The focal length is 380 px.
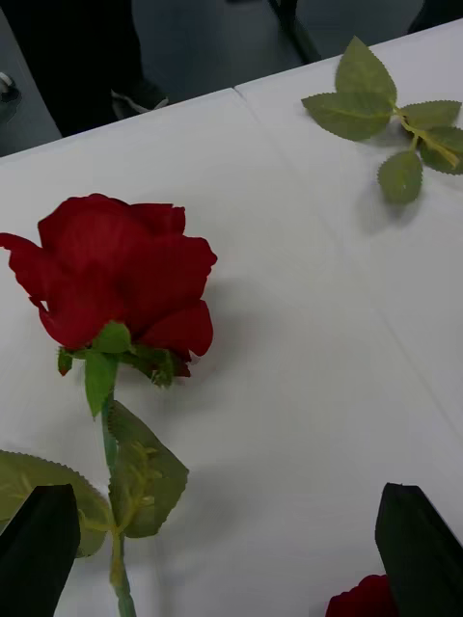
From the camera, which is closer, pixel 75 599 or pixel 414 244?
pixel 75 599

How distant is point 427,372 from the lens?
0.624ft

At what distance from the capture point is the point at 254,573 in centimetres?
15.8

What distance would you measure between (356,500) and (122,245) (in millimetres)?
148

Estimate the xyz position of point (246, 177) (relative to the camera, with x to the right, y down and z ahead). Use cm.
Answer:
(1.1, -8.4, 24.2)

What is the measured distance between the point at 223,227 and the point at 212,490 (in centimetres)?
14.3

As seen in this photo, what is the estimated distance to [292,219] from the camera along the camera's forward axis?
0.23m

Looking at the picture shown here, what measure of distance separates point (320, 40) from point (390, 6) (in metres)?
0.41

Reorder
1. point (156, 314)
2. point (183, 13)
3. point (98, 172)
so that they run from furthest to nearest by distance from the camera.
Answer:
point (183, 13)
point (98, 172)
point (156, 314)

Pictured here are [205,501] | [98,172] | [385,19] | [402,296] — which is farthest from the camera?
[385,19]

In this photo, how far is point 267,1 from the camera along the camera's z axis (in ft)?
4.86

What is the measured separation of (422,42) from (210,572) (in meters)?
0.38

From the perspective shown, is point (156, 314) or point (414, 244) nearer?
point (156, 314)

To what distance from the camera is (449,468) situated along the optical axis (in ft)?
0.57

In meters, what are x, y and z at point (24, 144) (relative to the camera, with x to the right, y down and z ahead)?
(-0.702, -0.566, 1.283)

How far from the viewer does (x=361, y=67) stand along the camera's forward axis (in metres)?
0.28

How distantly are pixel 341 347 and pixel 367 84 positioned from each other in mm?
200

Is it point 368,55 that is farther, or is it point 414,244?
point 368,55

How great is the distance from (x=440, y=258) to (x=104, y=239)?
0.607 feet

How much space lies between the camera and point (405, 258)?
216 mm

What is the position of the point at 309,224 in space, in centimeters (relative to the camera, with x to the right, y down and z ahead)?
(4.8, -5.1, 22.7)

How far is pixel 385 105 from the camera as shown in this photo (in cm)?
25.2

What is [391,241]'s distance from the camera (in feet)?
0.72
